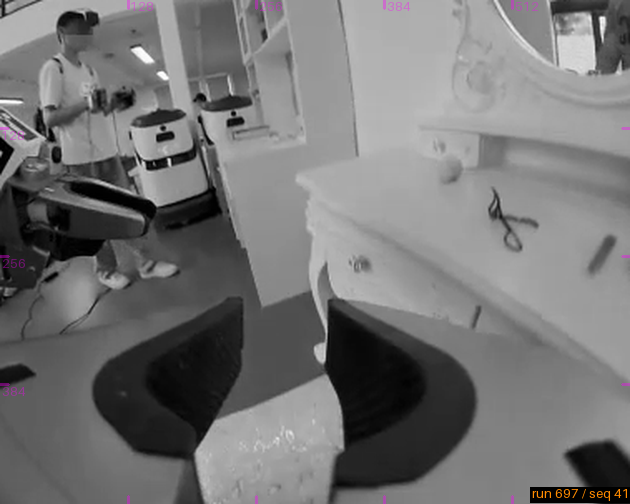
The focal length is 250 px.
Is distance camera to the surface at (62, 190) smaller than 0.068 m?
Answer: No
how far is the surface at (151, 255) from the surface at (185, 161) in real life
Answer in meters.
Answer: Close to 0.89 m.
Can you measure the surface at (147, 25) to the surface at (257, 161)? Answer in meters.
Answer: Around 3.17 m.
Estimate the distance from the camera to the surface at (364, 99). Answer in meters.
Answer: The surface at (364, 99) sits about 0.87 m away.
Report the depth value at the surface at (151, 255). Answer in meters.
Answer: It's 1.82 m away.
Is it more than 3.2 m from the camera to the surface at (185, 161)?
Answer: No
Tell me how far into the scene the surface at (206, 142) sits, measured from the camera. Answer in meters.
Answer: Depth: 2.05 m.
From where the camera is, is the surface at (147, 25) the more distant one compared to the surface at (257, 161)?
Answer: Yes
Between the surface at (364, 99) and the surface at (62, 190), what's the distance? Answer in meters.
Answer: 1.01 m
